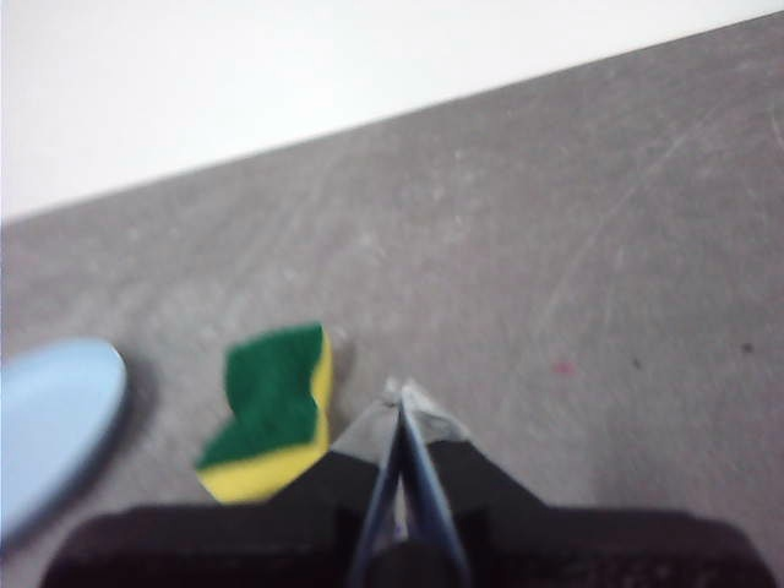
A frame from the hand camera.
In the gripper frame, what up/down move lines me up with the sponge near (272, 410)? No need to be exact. down: 10 centimetres
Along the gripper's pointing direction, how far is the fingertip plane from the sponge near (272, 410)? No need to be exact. about 15 centimetres
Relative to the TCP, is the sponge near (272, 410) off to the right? no
